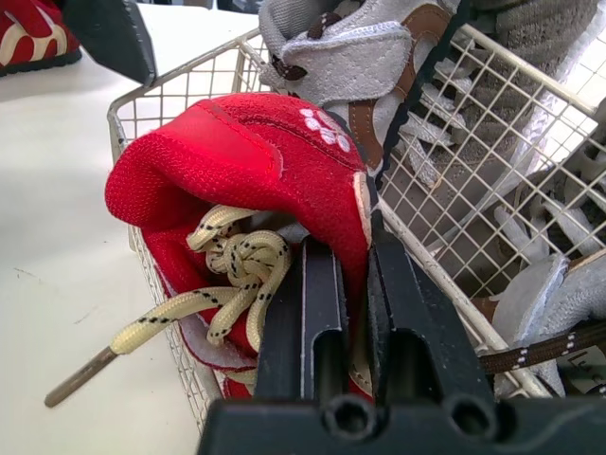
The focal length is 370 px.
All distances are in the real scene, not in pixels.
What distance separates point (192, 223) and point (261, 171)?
0.103ft

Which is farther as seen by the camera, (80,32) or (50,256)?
(50,256)

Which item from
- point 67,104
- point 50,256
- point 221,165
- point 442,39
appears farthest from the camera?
point 67,104

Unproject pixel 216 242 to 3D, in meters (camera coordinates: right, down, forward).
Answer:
(-0.022, 0.004, 0.095)

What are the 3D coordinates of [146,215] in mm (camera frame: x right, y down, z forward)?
(-38, -2, 90)

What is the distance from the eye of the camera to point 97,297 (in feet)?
0.730

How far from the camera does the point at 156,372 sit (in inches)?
8.08

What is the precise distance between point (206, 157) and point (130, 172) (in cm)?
2.1

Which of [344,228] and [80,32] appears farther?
[80,32]

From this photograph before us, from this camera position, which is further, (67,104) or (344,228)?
(67,104)

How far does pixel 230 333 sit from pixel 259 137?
0.157ft

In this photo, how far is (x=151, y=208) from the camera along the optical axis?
89 mm

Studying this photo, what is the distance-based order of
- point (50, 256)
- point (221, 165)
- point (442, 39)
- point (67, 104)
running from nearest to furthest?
point (221, 165) < point (442, 39) < point (50, 256) < point (67, 104)

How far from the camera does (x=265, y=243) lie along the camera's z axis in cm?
8.8

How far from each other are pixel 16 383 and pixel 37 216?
0.367 feet

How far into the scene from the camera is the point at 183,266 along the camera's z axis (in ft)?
0.315

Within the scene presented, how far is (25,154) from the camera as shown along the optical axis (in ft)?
0.907

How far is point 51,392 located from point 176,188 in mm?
163

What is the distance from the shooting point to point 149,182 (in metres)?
0.084

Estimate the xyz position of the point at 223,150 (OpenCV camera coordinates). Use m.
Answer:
(-0.017, -0.016, 0.078)

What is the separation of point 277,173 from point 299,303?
0.027 meters

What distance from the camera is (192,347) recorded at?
9.5 centimetres

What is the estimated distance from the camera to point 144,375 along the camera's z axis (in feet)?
0.663
